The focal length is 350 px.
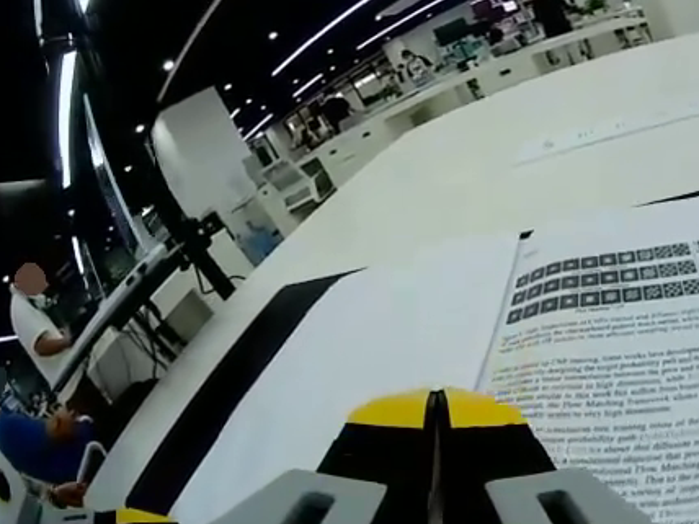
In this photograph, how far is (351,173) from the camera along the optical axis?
2716mm

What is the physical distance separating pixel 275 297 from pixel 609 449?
14.73 inches

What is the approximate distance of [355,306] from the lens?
0.860 feet

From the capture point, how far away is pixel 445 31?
4.369 meters

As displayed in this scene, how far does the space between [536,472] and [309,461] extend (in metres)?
0.127

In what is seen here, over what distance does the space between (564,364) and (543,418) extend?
24mm

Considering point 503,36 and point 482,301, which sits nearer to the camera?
point 482,301

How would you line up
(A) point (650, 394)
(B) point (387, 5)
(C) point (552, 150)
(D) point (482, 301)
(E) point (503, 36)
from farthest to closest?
(B) point (387, 5)
(E) point (503, 36)
(C) point (552, 150)
(D) point (482, 301)
(A) point (650, 394)

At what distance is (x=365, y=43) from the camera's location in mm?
5282

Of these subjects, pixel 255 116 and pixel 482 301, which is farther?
pixel 255 116

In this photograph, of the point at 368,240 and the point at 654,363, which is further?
the point at 368,240

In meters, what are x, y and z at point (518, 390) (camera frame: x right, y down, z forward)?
(0.061, 0.050, 0.113)

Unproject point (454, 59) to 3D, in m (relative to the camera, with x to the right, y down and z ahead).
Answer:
(1.502, -3.179, 4.542)

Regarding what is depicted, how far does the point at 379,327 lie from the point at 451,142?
444mm

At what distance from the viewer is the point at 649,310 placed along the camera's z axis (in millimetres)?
95

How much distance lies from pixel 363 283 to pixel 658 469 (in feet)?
0.810

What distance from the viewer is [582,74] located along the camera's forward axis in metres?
0.511

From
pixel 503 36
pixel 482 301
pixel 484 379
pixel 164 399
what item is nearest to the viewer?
pixel 484 379

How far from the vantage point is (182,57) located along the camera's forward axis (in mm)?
3127

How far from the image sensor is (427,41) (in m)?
5.168

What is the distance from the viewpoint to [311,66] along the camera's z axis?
539.7 cm

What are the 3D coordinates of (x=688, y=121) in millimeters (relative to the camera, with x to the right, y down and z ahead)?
(287, -124, 171)

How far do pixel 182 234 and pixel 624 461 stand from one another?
1.963ft
